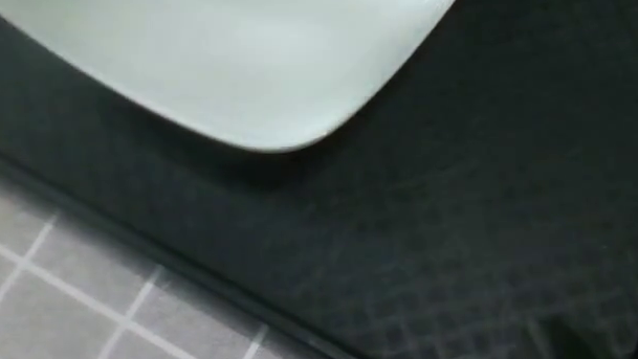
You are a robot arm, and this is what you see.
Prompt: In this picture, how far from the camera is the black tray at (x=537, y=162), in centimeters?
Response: 39.6 cm

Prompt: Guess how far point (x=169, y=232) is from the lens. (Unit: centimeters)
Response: 37.7 cm

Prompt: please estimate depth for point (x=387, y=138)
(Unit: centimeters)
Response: 39.7 cm

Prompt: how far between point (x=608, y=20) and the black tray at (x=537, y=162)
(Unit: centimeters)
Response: 7.9 cm

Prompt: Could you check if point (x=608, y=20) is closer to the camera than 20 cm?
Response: no

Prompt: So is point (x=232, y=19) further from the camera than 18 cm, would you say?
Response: yes

